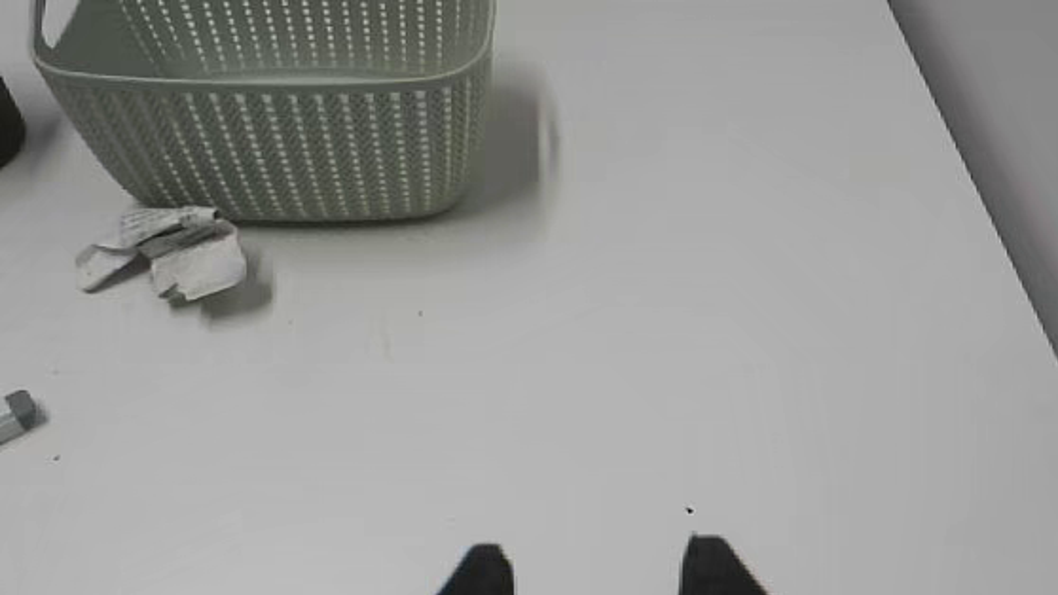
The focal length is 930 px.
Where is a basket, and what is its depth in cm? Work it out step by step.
Pixel: (255, 108)
Edge pixels: (65, 110), (484, 110)
Size in the image = 484 - 65 = 419 px
Real size ≈ 18.8 cm
Distance = focal length · real size / size in the image = 930 · 18.8 / 419 = 41.7 cm
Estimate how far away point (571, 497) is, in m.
0.398
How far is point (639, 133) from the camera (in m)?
0.545
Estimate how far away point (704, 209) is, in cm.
51.0
